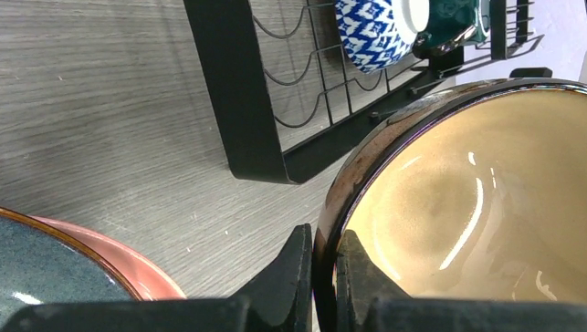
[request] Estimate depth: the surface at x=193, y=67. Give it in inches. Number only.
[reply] 10.8
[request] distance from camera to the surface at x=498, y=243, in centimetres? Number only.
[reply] 16.3
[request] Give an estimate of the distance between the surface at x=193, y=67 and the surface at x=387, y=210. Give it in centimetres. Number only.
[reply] 17.9
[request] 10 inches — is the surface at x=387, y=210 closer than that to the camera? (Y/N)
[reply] Y
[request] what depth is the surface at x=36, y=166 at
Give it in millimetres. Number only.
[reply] 204
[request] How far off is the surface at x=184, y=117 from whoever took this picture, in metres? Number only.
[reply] 0.269
